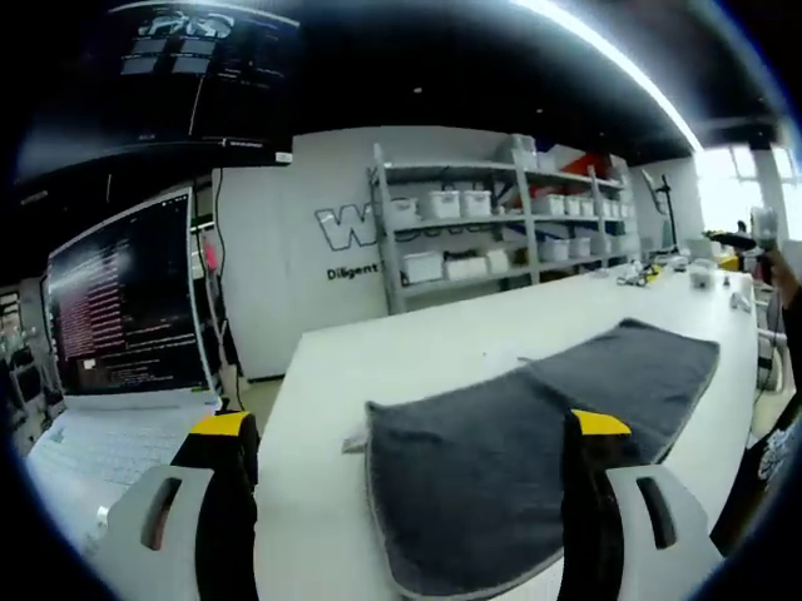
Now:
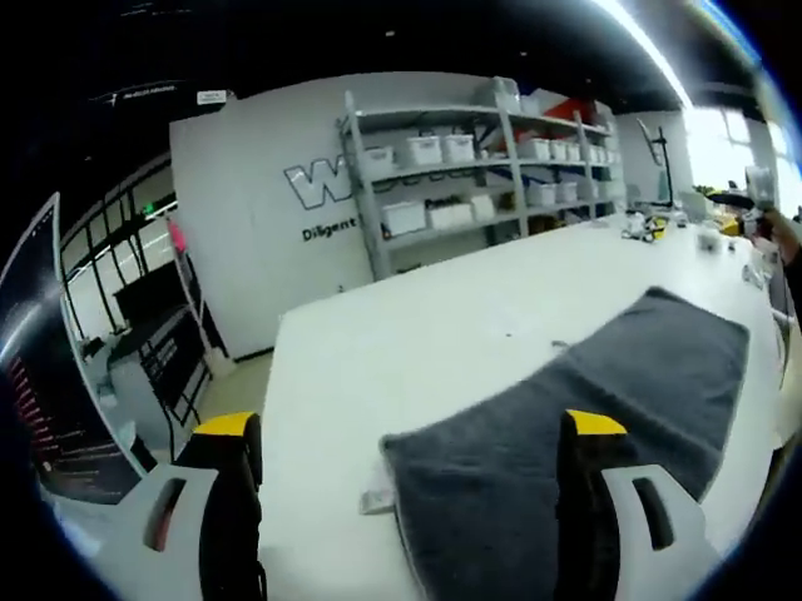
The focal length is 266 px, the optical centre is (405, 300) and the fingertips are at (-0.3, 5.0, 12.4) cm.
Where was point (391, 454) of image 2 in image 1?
[373, 414]
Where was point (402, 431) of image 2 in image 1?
[385, 406]
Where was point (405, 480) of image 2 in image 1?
[379, 432]
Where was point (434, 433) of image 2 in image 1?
[407, 408]
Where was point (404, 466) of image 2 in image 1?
[380, 424]
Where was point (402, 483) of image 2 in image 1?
[376, 434]
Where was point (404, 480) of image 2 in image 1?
[378, 432]
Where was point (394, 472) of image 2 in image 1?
[371, 426]
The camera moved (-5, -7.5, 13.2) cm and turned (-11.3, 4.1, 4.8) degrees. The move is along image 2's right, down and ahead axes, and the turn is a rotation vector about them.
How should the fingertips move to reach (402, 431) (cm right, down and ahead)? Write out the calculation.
In image 1: (385, 406)
Lens distortion: small
Without the rotation = (385, 406) rotated by (11.3, -4.1, -4.8) degrees = (374, 351)
Parallax in y = 351 - 431 = -80 px
Pixels from centre = 351 - 300 = 51 px
Depth = (focal length × move down - pixels from centre × move ahead) / parallax = (266 × (-7.5) - 51 × 13.2) / (-80) = (-1995 - 673.2) / (-80) = -2668.2 / (-80) = 33.4 cm
Right of the camera ≈ -0.4 cm
Down from the camera ≈ 18.0 cm
From the fingertips = (right, down, depth) - fingertips = (-0.4, 18.0, 33.4) - (-0.3, 5.0, 12.4) = (-0.1, 13.0, 21.0) cm
Between the fingers? no
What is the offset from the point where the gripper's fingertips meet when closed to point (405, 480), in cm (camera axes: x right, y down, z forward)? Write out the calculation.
In image 1: (379, 432)
Lens distortion: too large to triangulate
Depth by eye ≈ 24.3 cm
Right of the camera ≈ 0.0 cm
Down from the camera ≈ 19.7 cm
From the fingertips = (right, down, depth) - fingertips = (0.0, 19.7, 24.3) - (-0.3, 5.0, 12.4) = (0.3, 14.7, 11.9) cm
Between the fingers? no
